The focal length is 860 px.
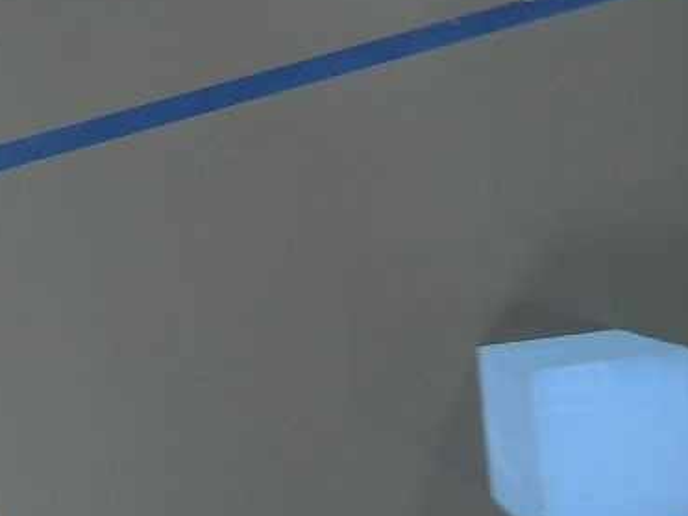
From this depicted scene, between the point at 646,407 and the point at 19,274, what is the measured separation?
0.239 metres

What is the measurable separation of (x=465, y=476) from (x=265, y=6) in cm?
21.0

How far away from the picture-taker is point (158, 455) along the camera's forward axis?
34.6cm

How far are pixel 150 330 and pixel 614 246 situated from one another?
7.72 inches

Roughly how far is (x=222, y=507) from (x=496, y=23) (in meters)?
0.229

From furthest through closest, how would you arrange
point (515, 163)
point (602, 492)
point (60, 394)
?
point (515, 163) → point (60, 394) → point (602, 492)

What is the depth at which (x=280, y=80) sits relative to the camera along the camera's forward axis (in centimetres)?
34.6

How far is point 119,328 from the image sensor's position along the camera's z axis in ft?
1.119

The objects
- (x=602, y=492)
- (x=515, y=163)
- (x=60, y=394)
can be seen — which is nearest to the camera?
(x=602, y=492)

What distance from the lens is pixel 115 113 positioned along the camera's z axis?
0.337 metres

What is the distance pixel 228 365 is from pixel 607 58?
20.3 cm

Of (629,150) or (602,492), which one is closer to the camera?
(602,492)

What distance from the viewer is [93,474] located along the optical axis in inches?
13.47

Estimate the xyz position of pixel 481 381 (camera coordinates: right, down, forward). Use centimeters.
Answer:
(5.6, 5.1, 36.3)

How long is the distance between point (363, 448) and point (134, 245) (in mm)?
125

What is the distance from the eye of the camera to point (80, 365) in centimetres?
33.9

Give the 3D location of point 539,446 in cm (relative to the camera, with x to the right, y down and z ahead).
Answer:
(6.6, 6.4, 30.3)

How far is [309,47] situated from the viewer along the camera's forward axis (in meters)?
0.347

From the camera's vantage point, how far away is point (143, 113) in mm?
338

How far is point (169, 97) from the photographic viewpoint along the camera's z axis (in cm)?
34.0

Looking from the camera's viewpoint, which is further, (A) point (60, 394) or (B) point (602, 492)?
(A) point (60, 394)

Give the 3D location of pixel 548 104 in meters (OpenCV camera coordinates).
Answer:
(0.085, -0.064, 0.363)

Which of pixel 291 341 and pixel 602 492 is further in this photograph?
pixel 291 341
